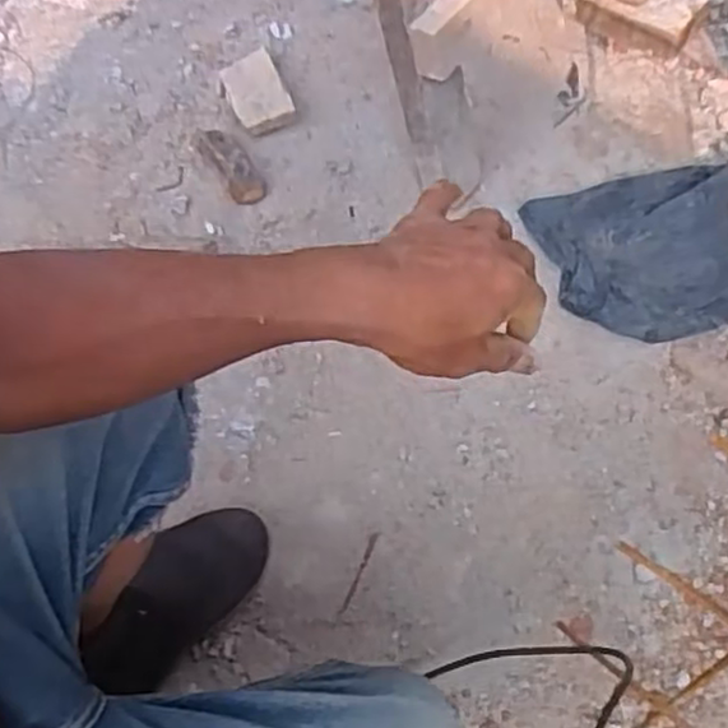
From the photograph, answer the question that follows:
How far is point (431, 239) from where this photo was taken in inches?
17.34

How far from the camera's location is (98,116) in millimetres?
1063

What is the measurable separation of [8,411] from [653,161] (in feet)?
2.831

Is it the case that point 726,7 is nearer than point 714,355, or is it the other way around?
point 714,355

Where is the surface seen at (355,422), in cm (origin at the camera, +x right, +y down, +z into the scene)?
(-0.9, 6.1, 87.2)

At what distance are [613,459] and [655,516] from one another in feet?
0.224

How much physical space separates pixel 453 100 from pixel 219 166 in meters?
0.282

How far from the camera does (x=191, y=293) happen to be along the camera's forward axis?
1.284 feet

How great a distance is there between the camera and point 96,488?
0.467 m

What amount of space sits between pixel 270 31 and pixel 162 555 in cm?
70.0

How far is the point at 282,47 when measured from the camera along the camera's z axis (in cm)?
110.2

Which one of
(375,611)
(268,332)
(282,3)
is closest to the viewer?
(268,332)

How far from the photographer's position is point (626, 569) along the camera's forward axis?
2.601ft

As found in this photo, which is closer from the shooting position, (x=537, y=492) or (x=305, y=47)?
(x=537, y=492)

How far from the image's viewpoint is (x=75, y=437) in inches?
17.51

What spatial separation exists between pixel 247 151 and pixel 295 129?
6.2 cm

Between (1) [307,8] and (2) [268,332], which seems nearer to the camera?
(2) [268,332]

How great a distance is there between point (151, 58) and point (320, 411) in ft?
1.798

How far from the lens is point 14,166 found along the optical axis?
1046 millimetres

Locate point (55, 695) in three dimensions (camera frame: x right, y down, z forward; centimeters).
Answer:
(-16.5, 17.8, 45.3)

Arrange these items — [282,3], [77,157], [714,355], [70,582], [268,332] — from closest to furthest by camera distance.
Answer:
[268,332]
[70,582]
[714,355]
[77,157]
[282,3]

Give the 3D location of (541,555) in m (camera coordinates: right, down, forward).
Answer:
(0.171, 0.184, 0.804)

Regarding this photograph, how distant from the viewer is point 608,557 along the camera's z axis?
0.796 metres
